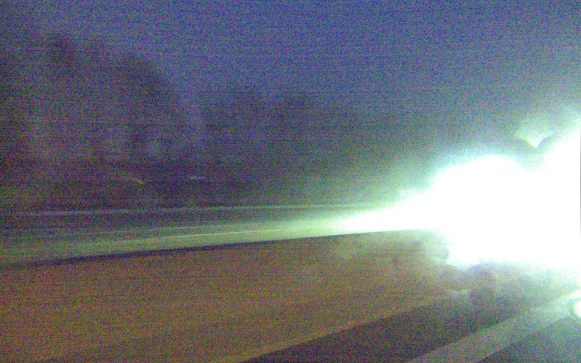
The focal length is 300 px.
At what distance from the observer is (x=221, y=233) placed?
13.6 meters

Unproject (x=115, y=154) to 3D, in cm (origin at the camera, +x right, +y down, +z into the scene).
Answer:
(-1961, -309, 3298)

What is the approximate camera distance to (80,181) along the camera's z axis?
28563 mm

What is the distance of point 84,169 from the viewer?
99.6ft

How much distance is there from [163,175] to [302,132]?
18453 mm

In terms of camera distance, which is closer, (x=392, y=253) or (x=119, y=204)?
(x=392, y=253)

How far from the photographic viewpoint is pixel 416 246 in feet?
13.4

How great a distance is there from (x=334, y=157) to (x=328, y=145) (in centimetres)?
376

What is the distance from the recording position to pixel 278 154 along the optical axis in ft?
135

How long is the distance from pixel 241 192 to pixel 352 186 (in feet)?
62.4

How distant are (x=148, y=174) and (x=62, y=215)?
10521 millimetres

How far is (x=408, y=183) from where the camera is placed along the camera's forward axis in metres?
54.0

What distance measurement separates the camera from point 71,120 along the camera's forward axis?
3608 centimetres

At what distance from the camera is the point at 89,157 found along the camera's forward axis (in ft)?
103

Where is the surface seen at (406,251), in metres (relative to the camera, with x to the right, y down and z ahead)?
(1.51, 0.87, 3.96)

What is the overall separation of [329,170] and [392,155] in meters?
13.8

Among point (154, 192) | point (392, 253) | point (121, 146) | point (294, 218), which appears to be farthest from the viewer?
point (121, 146)

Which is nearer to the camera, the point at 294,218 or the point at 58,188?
the point at 294,218

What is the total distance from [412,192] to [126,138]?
143 feet

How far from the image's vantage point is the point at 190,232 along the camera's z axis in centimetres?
1347

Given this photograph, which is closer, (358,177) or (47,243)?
(47,243)

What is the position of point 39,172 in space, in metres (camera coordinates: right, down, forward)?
(-23.50, -0.98, 27.69)

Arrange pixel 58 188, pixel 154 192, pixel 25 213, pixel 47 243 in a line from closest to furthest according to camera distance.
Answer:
1. pixel 47 243
2. pixel 25 213
3. pixel 58 188
4. pixel 154 192
